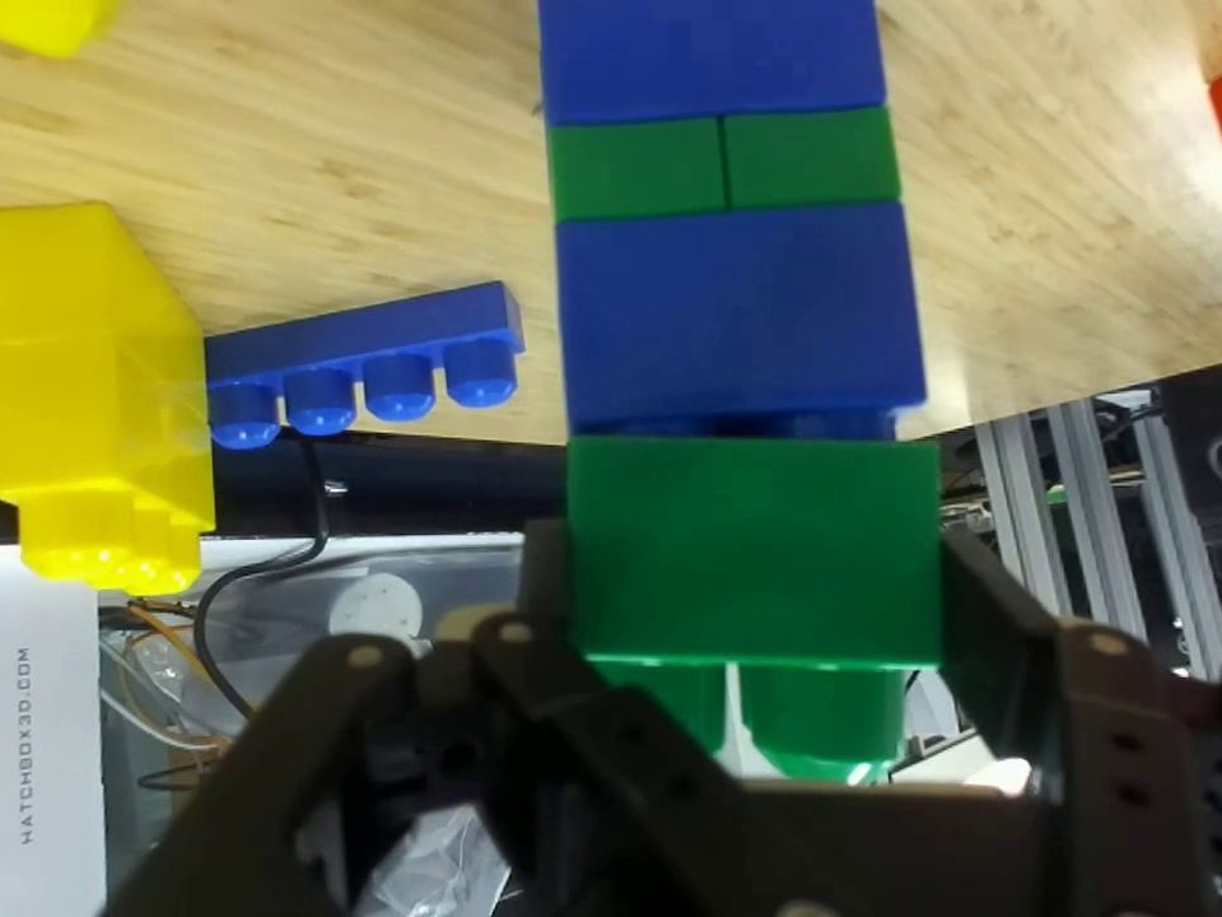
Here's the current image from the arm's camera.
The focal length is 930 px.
If you index the photo as a matrix with rows counted from the top, does the thick green block at [750, 543] sit in a later row than the four-studded blue block at [738, 313]?
1. no
2. yes
2
If the robot collected items in top-down order as shown in the photo, which of the thick green block at [750, 543] or the four-studded blue block at [738, 313] would be collected later?
1. the thick green block
2. the four-studded blue block
1
